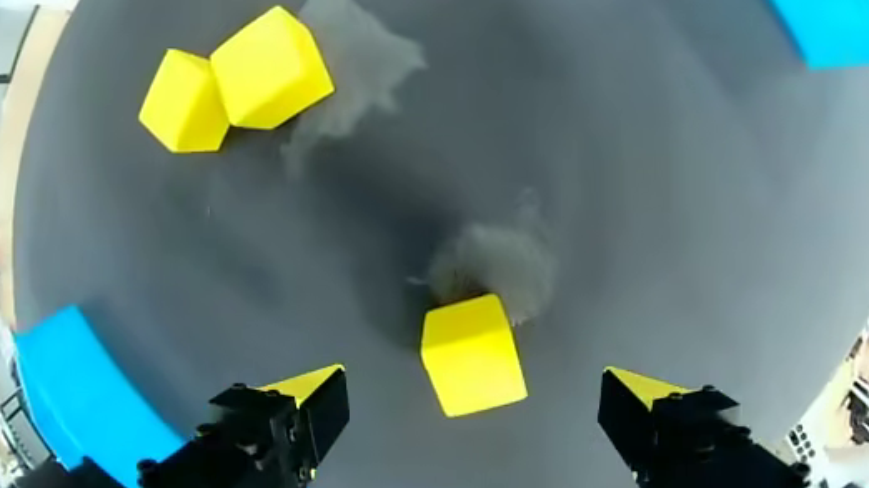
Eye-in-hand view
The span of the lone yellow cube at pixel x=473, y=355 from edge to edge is 3 centimeters.
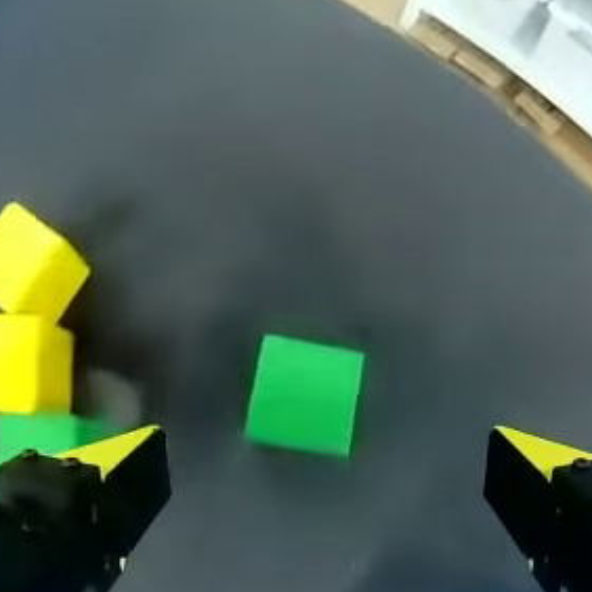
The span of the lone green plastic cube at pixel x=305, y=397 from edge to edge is 3 centimeters.
